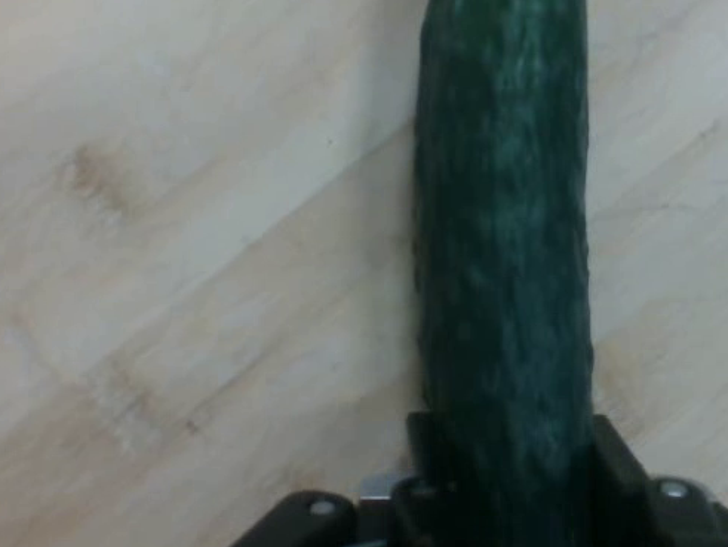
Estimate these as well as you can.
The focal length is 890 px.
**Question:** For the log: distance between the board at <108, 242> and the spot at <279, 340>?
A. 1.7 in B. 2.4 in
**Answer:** A.

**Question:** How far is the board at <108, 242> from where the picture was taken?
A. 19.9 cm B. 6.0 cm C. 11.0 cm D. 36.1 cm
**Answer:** A.

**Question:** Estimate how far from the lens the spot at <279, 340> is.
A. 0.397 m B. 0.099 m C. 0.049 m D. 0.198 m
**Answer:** D.

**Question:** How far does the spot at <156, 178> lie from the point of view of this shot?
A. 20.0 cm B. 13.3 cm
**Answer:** A.

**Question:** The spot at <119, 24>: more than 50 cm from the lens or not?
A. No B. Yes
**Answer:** A.

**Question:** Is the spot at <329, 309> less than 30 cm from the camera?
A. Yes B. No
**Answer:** A.

